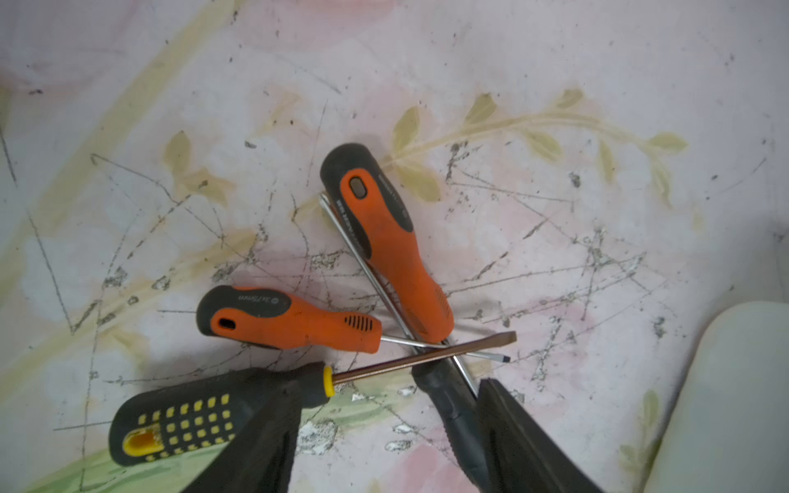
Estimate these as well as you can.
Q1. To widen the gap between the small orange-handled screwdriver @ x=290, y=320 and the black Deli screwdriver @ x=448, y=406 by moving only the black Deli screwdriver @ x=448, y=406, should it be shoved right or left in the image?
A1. Right

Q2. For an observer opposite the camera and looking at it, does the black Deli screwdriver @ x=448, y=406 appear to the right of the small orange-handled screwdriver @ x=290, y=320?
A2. No

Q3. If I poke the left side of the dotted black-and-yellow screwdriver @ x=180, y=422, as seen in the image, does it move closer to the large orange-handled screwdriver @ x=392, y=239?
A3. Yes

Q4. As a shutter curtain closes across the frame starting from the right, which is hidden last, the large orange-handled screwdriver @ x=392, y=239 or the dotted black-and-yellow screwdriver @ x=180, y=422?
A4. The dotted black-and-yellow screwdriver

